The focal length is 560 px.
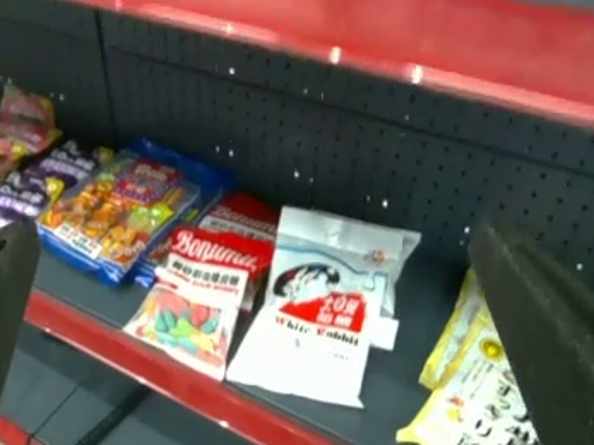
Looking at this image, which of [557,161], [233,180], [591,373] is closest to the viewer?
[591,373]

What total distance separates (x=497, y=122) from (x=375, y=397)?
30.8cm

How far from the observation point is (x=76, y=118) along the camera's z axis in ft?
2.89

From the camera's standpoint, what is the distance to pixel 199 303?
61.6cm

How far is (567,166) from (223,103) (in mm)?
400

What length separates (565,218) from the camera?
2.141ft

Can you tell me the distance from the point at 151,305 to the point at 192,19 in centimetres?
40.0

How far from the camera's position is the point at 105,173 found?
0.76 m

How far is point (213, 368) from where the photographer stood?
22.73 inches

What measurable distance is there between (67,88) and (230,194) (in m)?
0.32

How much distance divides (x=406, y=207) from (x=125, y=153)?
1.307 feet

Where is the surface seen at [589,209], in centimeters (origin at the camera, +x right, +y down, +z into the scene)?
(30.0, -1.1, 63.8)

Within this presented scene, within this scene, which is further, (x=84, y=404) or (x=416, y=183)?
(x=84, y=404)

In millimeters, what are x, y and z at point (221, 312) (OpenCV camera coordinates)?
(-84, 100, 610)

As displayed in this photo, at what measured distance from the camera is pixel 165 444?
91.7 cm

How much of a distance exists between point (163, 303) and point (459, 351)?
321mm

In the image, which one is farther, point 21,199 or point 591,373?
point 21,199

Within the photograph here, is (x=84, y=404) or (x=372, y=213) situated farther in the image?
(x=84, y=404)

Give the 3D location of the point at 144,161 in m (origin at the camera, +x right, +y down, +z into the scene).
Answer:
(-0.217, -0.086, 0.779)

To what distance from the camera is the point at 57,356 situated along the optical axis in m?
1.01

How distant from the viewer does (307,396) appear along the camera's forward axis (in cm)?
56.6

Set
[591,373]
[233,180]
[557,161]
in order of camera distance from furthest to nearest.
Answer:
[233,180] > [557,161] > [591,373]

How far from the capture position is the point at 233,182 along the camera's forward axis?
2.651 ft
